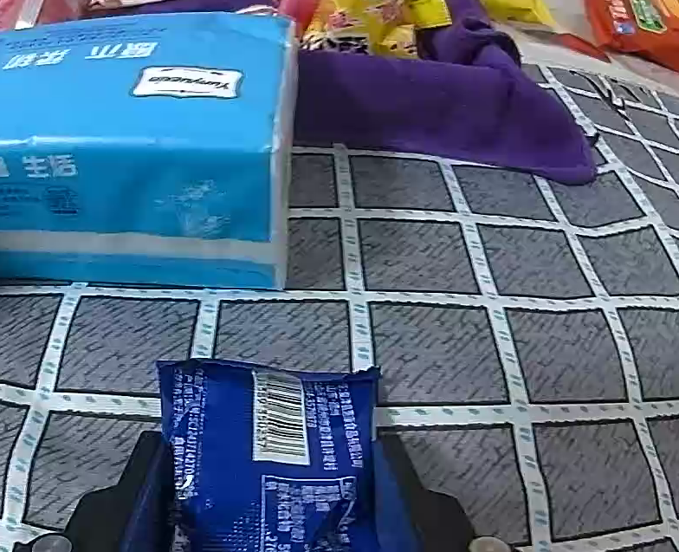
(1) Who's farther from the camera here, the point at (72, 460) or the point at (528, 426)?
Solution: The point at (528, 426).
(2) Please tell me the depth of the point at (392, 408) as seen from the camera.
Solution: Roughly 13.2 cm.
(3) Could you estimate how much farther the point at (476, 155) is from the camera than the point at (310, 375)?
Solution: Roughly 8.6 cm.
